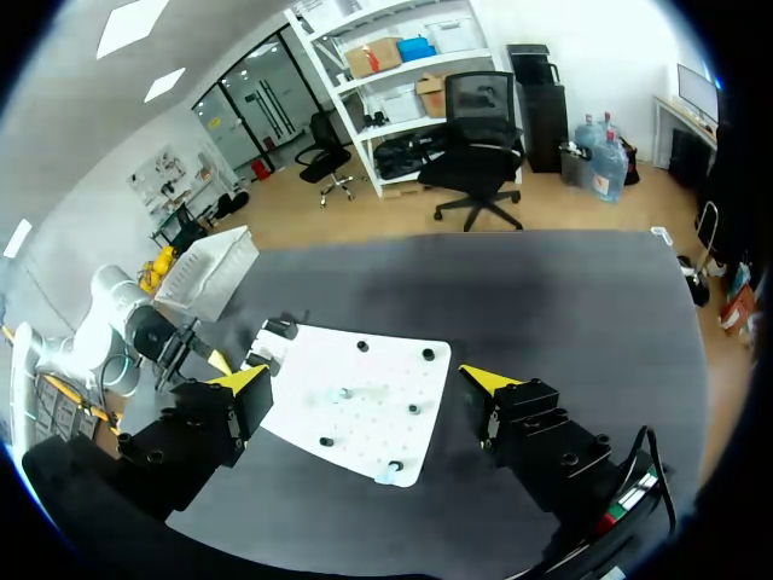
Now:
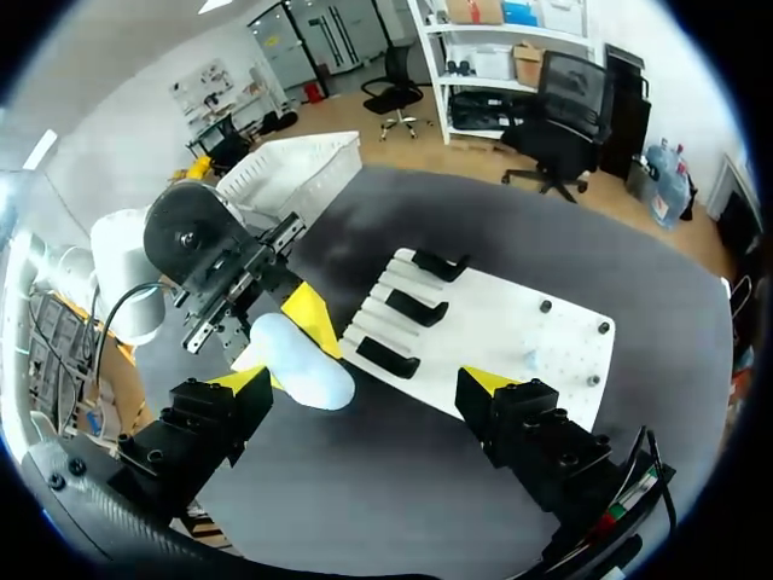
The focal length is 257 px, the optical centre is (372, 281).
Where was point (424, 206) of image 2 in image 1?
[291, 280]
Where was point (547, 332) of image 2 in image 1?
[365, 369]
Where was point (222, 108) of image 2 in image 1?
[179, 195]
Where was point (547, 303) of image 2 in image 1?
[362, 344]
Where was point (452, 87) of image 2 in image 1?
[373, 140]
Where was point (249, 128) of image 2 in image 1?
[206, 213]
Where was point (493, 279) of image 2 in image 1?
[320, 332]
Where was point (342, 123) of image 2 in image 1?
[289, 196]
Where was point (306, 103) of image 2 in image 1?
[255, 180]
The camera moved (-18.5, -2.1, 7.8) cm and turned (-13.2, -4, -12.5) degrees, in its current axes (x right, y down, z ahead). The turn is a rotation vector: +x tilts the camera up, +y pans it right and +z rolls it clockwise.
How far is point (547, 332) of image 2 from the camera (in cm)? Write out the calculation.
In image 1: (365, 369)
Lens distortion: too large to triangulate
Estimated depth: about 21.9 cm
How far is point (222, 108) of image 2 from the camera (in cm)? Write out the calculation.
In image 1: (179, 195)
Lens distortion: too large to triangulate
Estimated depth: about 314.6 cm
